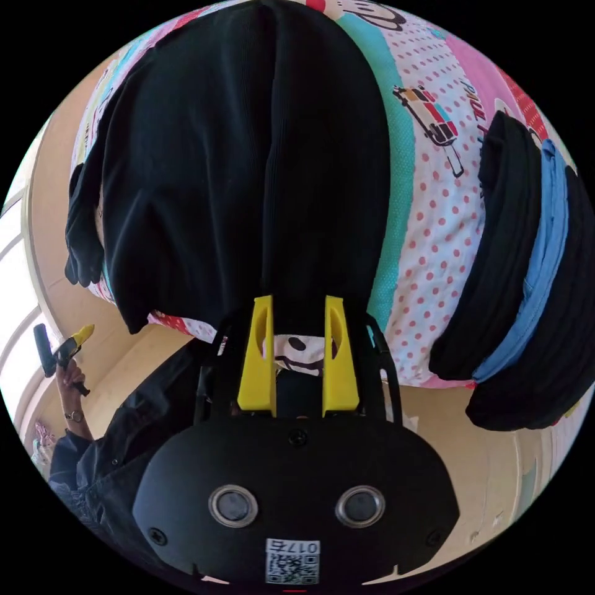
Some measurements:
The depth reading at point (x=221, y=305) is 8.0 in.
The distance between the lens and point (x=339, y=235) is 5.0 in.
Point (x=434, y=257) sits 5.1 in from the camera.
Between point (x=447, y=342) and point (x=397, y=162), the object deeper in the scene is point (x=447, y=342).
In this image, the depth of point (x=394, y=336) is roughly 6.9 in.
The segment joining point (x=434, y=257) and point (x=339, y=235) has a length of 3.9 in.
